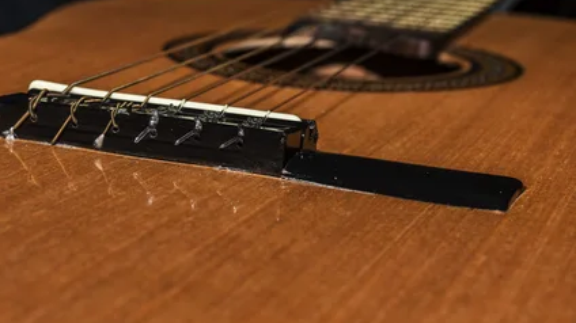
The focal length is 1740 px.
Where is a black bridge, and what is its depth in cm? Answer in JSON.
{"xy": [190, 141], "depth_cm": 47.1}
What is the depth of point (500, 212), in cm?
44.5
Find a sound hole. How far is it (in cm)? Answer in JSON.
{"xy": [340, 64], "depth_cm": 65.1}
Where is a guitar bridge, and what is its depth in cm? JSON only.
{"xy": [156, 126], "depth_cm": 47.5}
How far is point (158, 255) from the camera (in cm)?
41.1
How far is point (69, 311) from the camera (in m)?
0.386
